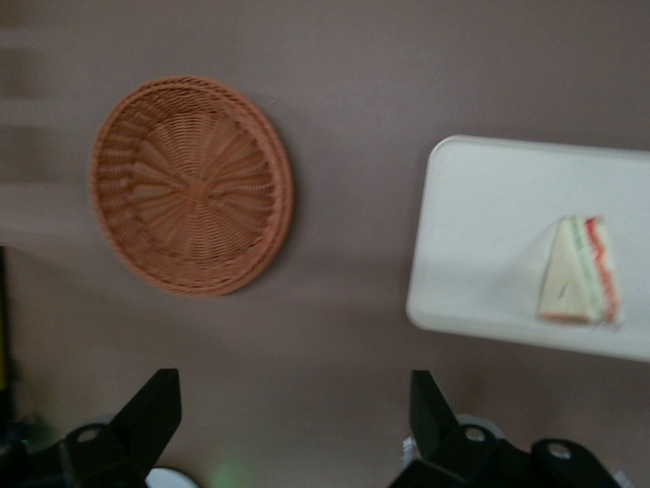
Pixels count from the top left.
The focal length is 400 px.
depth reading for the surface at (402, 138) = 524 mm
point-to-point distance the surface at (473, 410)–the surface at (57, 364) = 693 mm
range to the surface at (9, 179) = 622 mm
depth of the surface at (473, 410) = 583 mm
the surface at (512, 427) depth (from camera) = 579 mm
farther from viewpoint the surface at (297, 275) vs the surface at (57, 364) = the surface at (57, 364)
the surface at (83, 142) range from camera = 591 mm
